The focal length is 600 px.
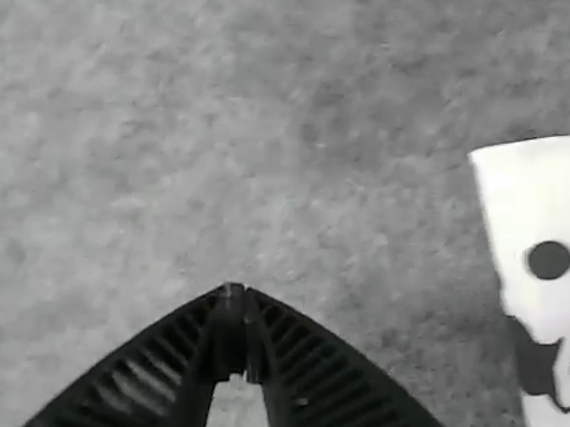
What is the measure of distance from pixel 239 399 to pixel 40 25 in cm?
11.5

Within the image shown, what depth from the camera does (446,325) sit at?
0.561 ft

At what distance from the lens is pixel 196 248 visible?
165 mm

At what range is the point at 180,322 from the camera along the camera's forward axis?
0.111 m

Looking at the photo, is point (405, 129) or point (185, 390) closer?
point (185, 390)

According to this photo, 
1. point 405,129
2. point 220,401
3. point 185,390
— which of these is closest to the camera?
point 185,390

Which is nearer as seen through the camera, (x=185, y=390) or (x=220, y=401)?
(x=185, y=390)

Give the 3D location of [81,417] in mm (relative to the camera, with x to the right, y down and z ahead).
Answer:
(-29, 29, 87)

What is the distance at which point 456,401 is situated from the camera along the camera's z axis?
0.178 meters

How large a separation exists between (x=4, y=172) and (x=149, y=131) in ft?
0.133

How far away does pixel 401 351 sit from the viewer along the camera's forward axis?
0.569ft

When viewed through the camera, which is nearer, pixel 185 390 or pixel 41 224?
pixel 185 390

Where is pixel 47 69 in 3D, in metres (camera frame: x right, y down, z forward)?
(-0.060, -0.036, 0.150)

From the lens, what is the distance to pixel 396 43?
14.8 cm

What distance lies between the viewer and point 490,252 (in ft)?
0.540

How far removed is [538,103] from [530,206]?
0.027 metres

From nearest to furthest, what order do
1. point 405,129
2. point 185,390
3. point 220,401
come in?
point 185,390, point 405,129, point 220,401

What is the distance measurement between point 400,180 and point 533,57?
1.73 inches

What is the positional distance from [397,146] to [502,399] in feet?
0.263

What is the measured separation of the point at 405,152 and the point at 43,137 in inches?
3.71

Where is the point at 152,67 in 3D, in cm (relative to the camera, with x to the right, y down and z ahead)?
(-3.3, -3.7, 15.0)

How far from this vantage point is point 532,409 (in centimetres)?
17.9

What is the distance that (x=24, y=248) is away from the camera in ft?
0.540
